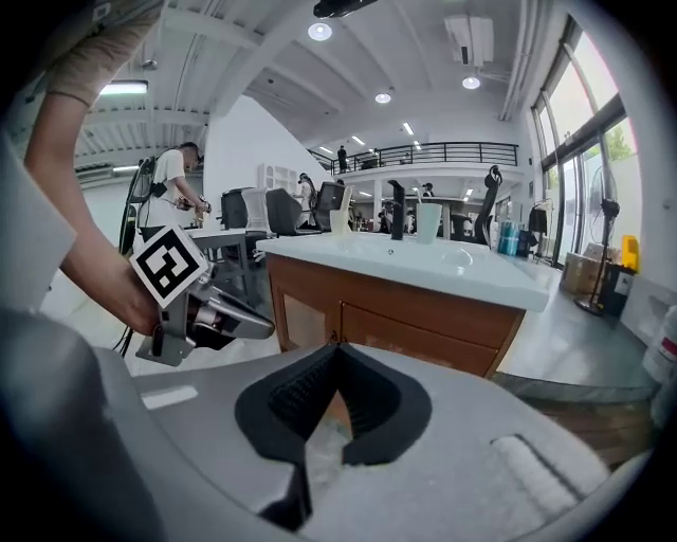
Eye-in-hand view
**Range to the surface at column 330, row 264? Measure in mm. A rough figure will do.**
It's roughly 265 mm from the lens.

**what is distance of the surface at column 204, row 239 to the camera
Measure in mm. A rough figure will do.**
Roughly 893 mm from the viewpoint.

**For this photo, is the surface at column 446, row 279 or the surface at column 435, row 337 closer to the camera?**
Pretty sure it's the surface at column 446, row 279.

